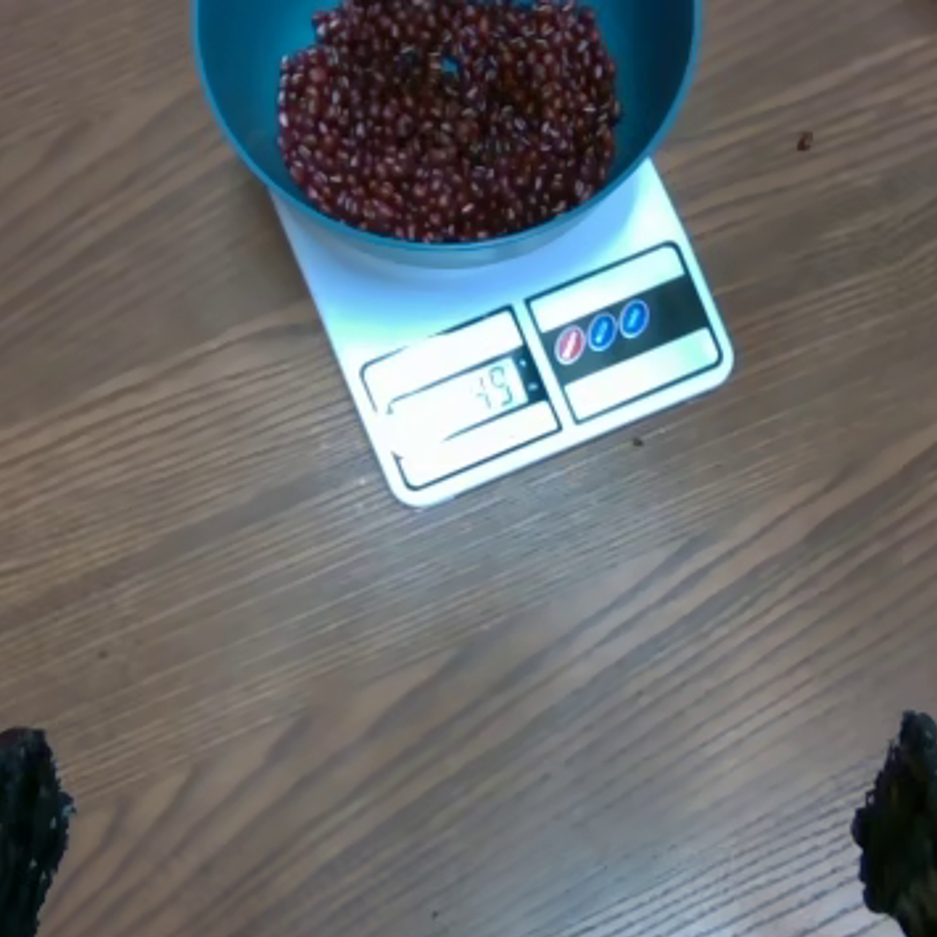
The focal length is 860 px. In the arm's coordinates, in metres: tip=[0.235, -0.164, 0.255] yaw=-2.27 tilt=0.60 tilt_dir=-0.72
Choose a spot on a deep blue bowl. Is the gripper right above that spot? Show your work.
Deep blue bowl: at (661, 106)
Going straight down, the gripper lands at: (470, 651)
Error right in the image ≈ 0.063 m
Error up in the image ≈ 0.189 m
Image right, in the arm's axes = (cos(yaw), sin(yaw)) = (cos(-2.27), sin(-2.27)) = (-0.644, -0.765)
Image up, in the arm's axes = (-sin(yaw), cos(yaw)) = (0.765, -0.644)
Move = error right × image right + error up × image up = 0.063 × (-0.644, -0.765) + 0.189 × (0.765, -0.644) = (0.104, -0.170) m
Target = tip + move = (0.235, -0.164) + (0.104, -0.170) = (0.339, -0.334) m
Distance to move = √(0.104² + (-0.170)²) = 0.199 m
Lined up (within 0.02 m)? 0.199 ≥ 0.02, so no
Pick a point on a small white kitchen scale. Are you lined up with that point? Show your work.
Small white kitchen scale: at (344, 304)
Going straight down, the gripper lands at: (470, 651)
Error right in the image ≈ -0.053 m
Error up in the image ≈ 0.139 m
Image right, in the arm's axes = (cos(yaw), sin(yaw)) = (cos(-2.27), sin(-2.27)) = (-0.644, -0.765)
Image up, in the arm's axes = (-sin(yaw), cos(yaw)) = (0.765, -0.644)
Move = error right × image right + error up × image up = -0.053 × (-0.644, -0.765) + 0.139 × (0.765, -0.644) = (0.140, -0.049) m
Target = tip + move = (0.235, -0.164) + (0.140, -0.049) = (0.375, -0.213) m
Distance to move = √(0.140² + (-0.049)²) = 0.148 m
Lined up (within 0.02 m)? 0.148 ≥ 0.02, so no
